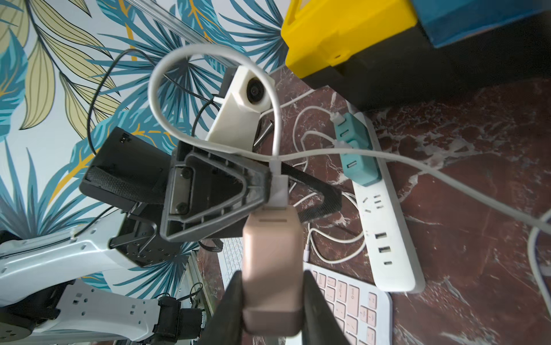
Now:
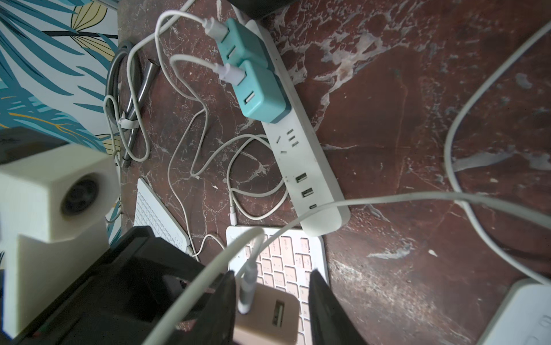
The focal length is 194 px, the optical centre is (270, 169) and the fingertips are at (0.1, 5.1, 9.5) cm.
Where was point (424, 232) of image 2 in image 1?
[510, 328]
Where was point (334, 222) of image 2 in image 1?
[407, 281]
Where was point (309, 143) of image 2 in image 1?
[393, 210]
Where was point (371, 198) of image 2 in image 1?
[450, 276]
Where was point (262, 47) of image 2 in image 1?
[365, 131]
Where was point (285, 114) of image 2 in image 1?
[375, 182]
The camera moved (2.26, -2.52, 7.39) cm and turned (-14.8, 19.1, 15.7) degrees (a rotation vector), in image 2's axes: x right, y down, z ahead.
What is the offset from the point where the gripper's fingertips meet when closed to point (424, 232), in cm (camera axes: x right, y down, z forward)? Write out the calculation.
Same point in image 1: (510, 328)
Lens distortion: small, but non-square pixels can throw off triangulation
Depth by eye ≈ 14.9 cm
Right of the camera ≈ 11.9 cm
Down from the camera ≈ 4.5 cm
From the fingertips = (right, down, depth) − fingertips = (11.9, 4.5, 14.9) − (0.1, 5.1, 9.5) = (11.8, -0.6, 5.4) cm
Is that point where the fingertips would close? no
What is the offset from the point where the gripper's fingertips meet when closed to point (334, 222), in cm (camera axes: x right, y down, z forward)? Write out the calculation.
Same point in image 1: (407, 281)
Lens distortion: small, but non-square pixels can throw off triangulation
Depth by eye ≈ 16.7 cm
Right of the camera ≈ 5.5 cm
Down from the camera ≈ 4.2 cm
From the fingertips = (right, down, depth) − fingertips = (5.5, 4.2, 16.7) − (0.1, 5.1, 9.5) = (5.4, -0.9, 7.2) cm
Is that point where the fingertips would close? no
